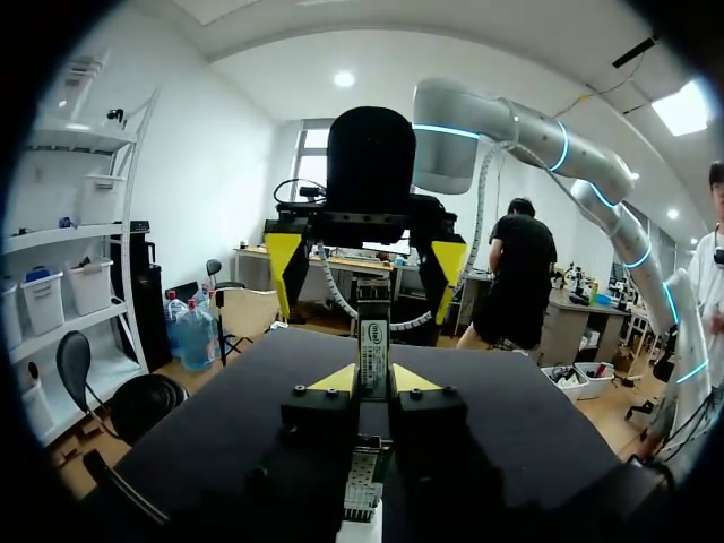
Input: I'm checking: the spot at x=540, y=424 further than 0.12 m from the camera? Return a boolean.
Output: True
